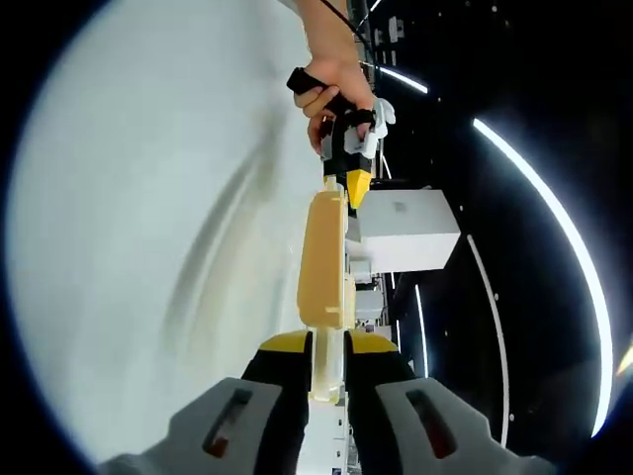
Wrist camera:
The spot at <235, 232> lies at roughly 17.4 cm from the camera.
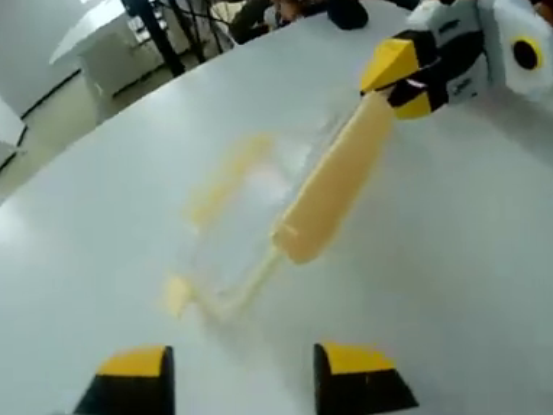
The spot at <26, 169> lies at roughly 239.6 cm from the camera.
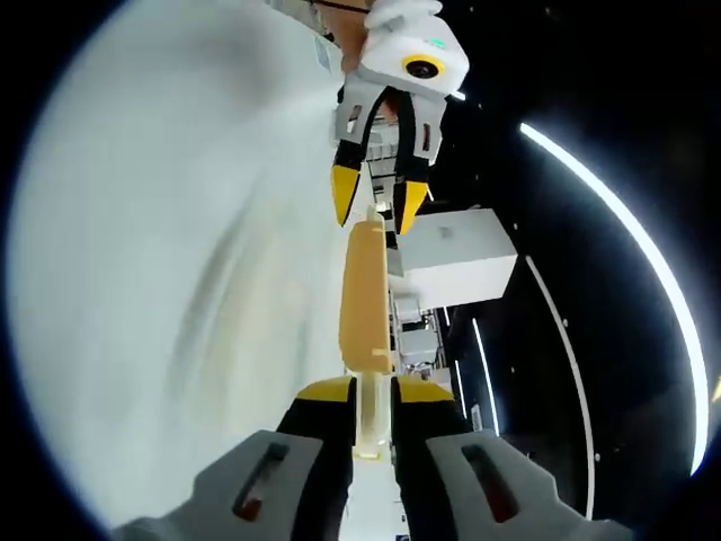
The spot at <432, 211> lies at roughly 358.5 cm from the camera.
